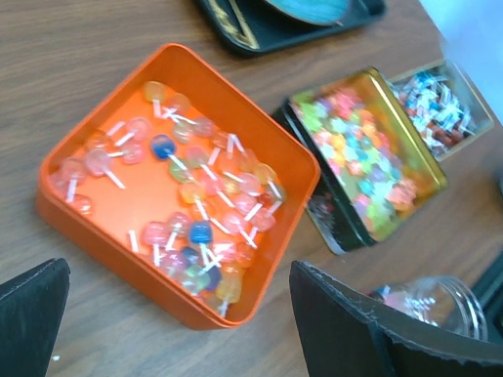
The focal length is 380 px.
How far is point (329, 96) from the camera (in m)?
0.47
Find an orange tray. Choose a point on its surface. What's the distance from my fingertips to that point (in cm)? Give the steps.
Where the fingertips would meet: at (178, 268), depth ≈ 14.8 cm
Orange tray: at (148, 197), depth ≈ 33.4 cm
Forward = object depth - fingertip depth = 33.4 - 14.8 = 18.6 cm
Right of the fingertips ≈ -3.6 cm
Down from the fingertips ≈ -3.1 cm
Distance = √(forward² + right² + down²) = √(18.6² + (-3.6)² + (-3.1)²) = 19.2 cm
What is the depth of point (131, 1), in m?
0.40
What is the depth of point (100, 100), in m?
0.35
